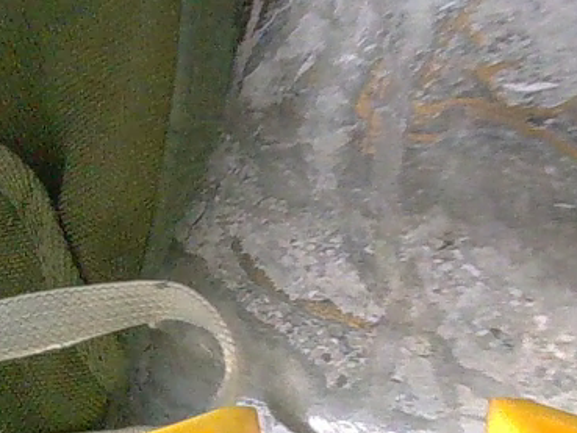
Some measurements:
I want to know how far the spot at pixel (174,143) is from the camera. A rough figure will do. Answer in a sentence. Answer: I'd estimate 13 cm.
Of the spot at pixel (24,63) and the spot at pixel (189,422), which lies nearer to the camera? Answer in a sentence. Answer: That's the spot at pixel (189,422).
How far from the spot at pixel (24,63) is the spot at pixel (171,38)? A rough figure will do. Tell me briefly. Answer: Estimated: 3 cm.
